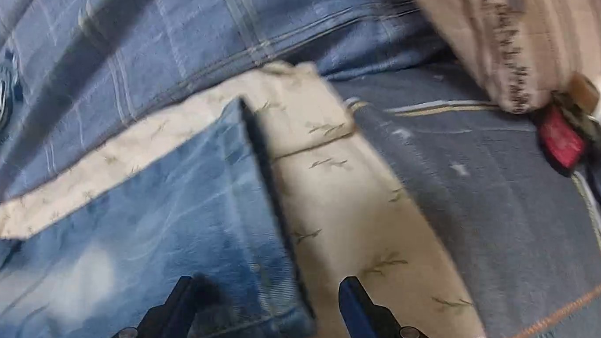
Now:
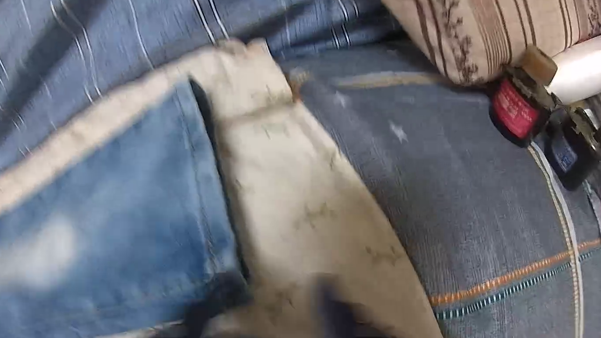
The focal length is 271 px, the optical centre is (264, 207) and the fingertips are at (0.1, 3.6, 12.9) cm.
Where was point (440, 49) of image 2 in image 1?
[494, 78]
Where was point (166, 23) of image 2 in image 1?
[205, 43]
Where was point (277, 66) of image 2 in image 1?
[331, 94]
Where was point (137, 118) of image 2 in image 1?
[179, 145]
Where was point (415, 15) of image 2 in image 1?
[471, 41]
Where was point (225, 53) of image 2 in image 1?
[273, 78]
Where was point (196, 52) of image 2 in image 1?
[240, 76]
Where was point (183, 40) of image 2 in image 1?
[224, 61]
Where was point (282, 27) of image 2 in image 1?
[327, 49]
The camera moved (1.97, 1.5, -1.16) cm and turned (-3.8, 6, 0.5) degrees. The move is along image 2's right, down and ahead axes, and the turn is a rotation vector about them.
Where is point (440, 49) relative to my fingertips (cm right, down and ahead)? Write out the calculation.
Match in image 1: (494, 78)
Lens distortion: too large to triangulate
Depth ≈ 15.6 cm
Right of the camera ≈ 14.2 cm
Down from the camera ≈ -12.7 cm
Offset = (right, down, depth) - fingertips = (14.2, -12.7, 15.6) - (0.1, 3.6, 12.9) = (14.1, -16.3, 2.7) cm
Would closing now pinch that exact spot? no
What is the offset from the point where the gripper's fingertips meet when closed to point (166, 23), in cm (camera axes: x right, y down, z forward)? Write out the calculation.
Match in image 1: (205, 43)
Lens distortion: too large to triangulate
Depth ≈ 22.2 cm
Right of the camera ≈ -10.3 cm
Down from the camera ≈ -19.2 cm
Offset = (right, down, depth) - fingertips = (-10.3, -19.2, 22.2) - (0.1, 3.6, 12.9) = (-10.4, -22.8, 9.3) cm
Would closing now pinch that exact spot? no
